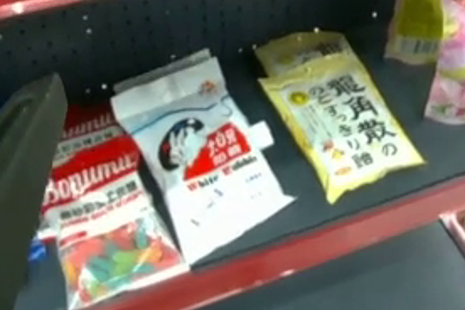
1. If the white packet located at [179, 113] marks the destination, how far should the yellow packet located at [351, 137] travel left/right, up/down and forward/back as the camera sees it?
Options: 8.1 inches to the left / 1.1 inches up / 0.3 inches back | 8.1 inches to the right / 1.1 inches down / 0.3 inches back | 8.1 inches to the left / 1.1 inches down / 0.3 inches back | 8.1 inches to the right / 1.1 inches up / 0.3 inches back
8.1 inches to the left / 1.1 inches up / 0.3 inches back
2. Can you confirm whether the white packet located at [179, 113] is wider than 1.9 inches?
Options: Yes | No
Yes
